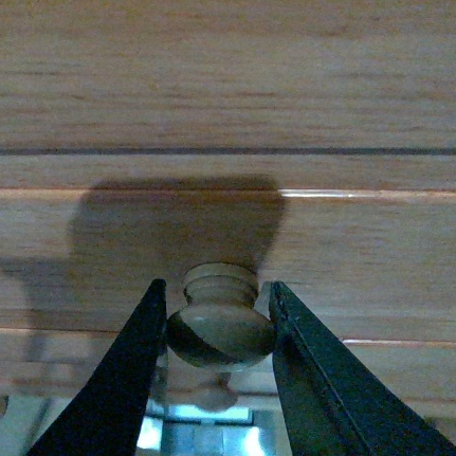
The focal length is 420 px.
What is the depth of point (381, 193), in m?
0.080
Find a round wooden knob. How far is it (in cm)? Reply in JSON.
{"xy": [219, 334], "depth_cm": 8.6}
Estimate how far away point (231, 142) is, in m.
0.072
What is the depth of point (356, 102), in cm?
6.5
